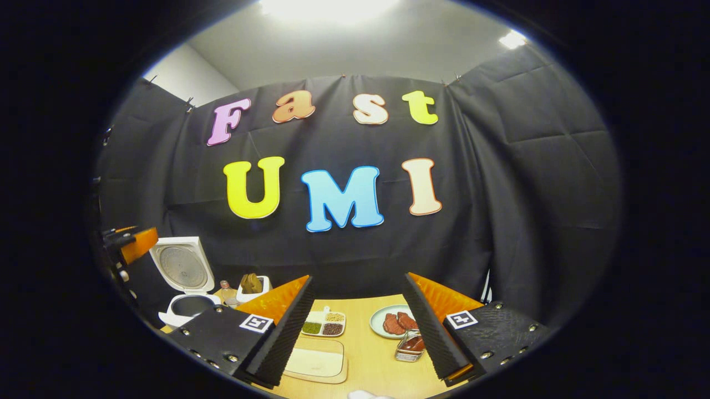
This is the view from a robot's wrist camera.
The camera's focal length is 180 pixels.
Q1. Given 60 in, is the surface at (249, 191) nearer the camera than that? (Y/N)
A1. Y

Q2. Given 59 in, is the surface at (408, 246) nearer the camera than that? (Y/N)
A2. Y

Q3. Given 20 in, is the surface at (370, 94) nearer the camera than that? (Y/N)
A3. N

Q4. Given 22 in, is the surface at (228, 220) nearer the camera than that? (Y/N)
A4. N

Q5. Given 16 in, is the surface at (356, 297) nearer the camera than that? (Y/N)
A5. N

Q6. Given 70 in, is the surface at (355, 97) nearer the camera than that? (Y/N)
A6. Y

